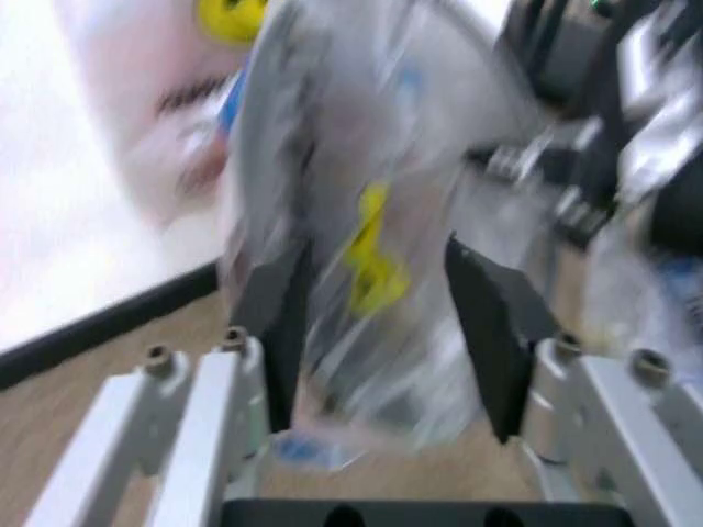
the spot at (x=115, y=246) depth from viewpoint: 46 centimeters
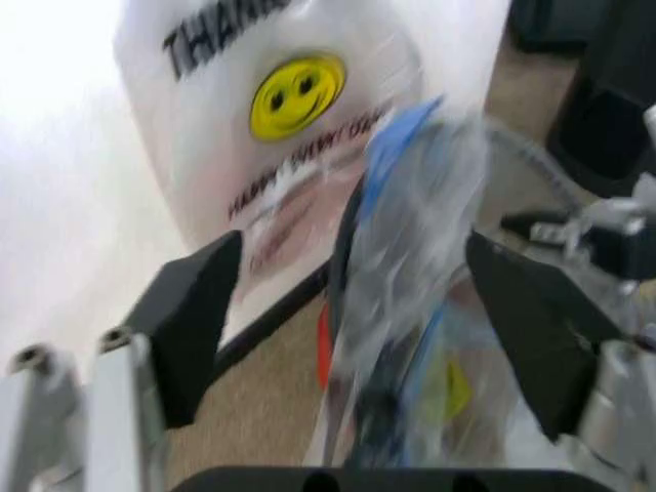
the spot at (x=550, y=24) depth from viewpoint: 100 centimeters
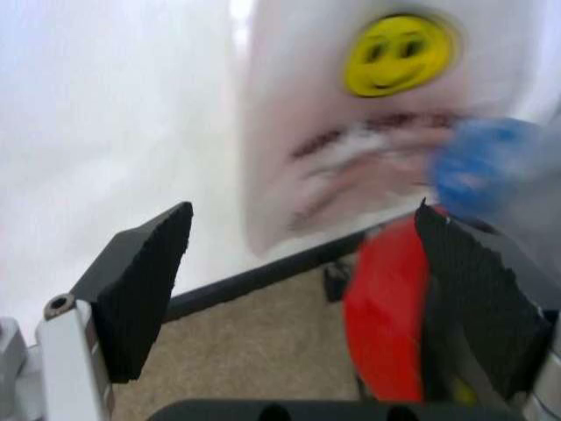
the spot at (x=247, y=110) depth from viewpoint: 22 centimeters
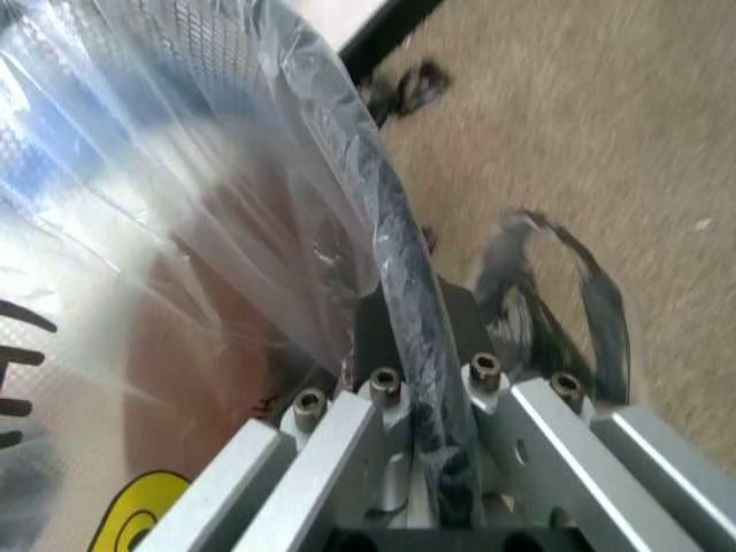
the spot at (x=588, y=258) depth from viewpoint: 33 centimeters
